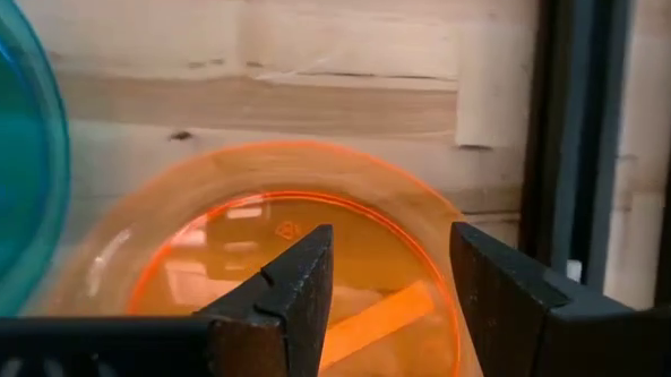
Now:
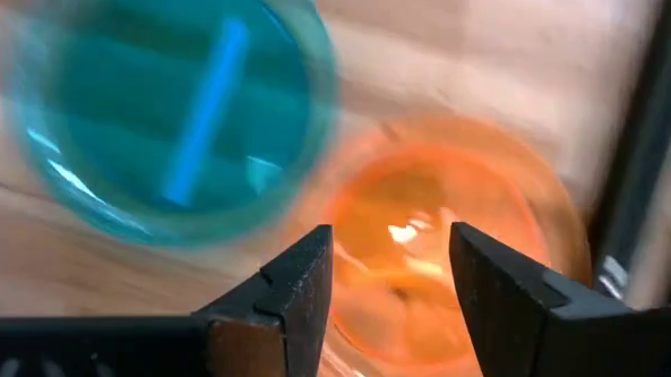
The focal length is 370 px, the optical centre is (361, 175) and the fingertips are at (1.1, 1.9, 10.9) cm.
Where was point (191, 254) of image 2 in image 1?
out of view
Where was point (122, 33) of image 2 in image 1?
out of view
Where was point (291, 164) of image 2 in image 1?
[42, 218]
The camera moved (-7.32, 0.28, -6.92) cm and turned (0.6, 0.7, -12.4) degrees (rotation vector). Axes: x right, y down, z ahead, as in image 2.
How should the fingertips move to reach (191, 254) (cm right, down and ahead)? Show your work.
In image 1: out of view, so can't triangulate
Estimated depth ≈ 19.5 cm
Right of the camera = (x - centre x) * depth / focal length = (191 - 361) * 19.5 / 370 = -9.0 cm
Down from the camera = (y - centre y) * depth / focal length = (254 - 175) * 19.5 / 370 = 4.2 cm
Offset = (right, down, depth) - fingertips = (-9.0, 4.2, 19.5) - (1.1, 1.9, 10.9) = (-10.1, 2.3, 8.6) cm
If I closed now, would that point be between the fingertips? no
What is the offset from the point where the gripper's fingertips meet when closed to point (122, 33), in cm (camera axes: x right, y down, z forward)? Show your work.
In image 1: out of view, so can't triangulate
Estimated depth ≈ 18.6 cm
Right of the camera ≈ -12.2 cm
Down from the camera ≈ -7.2 cm
Offset = (right, down, depth) - fingertips = (-12.2, -7.2, 18.6) - (1.1, 1.9, 10.9) = (-13.3, -9.1, 7.7) cm
If I closed now, would that point be between the fingertips? no
